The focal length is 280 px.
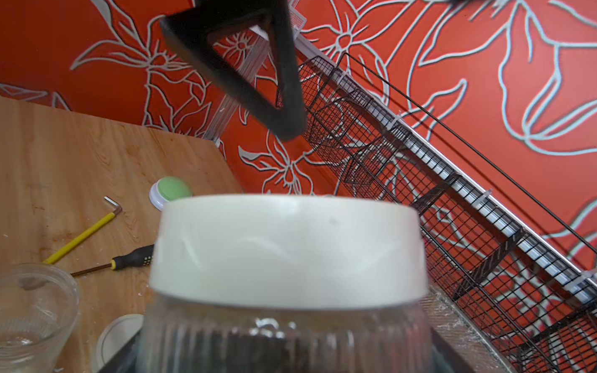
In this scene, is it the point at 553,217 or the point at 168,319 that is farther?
the point at 553,217

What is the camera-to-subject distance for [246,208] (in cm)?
6.2

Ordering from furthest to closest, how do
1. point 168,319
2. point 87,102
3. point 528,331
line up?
point 87,102 > point 528,331 > point 168,319

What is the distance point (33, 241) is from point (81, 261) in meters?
0.064

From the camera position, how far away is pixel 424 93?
54.9 cm

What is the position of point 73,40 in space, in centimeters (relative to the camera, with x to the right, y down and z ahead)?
(-47.0, -28.4, 55.1)

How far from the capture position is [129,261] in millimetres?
428

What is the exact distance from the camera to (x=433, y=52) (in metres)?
0.542

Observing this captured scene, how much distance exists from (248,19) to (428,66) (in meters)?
0.481

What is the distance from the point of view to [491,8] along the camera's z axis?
487 millimetres

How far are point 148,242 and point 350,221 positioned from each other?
515mm

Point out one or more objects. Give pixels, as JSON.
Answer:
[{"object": "ribbed glass jar", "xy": [284, 353]}]

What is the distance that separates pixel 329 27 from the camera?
0.690 meters

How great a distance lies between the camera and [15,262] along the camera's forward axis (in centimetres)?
34.6

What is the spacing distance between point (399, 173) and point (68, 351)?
0.570 m

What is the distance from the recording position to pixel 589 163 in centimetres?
41.4

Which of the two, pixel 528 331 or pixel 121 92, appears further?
pixel 121 92

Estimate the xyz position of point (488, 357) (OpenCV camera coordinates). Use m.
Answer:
(0.218, 0.184, 0.346)
